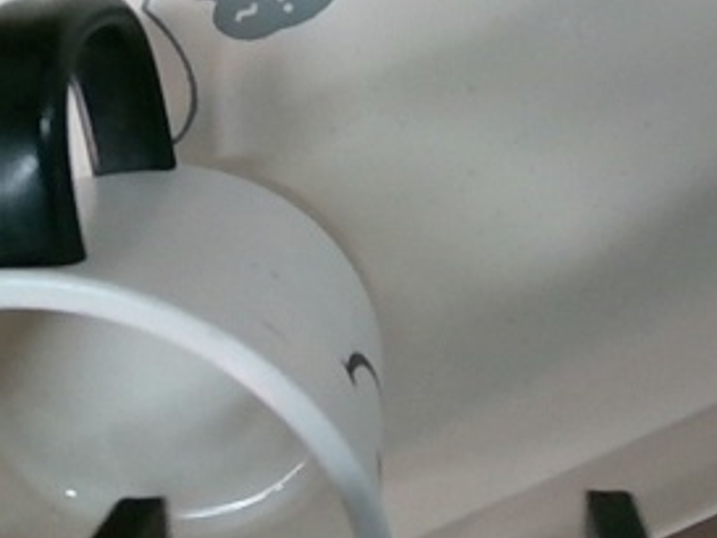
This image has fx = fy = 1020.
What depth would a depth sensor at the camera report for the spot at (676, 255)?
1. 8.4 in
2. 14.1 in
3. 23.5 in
1

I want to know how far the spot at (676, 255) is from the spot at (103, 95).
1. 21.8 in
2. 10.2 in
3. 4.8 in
3

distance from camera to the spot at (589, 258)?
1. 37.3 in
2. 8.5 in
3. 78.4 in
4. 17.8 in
2

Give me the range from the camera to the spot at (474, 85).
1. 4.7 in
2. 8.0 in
2

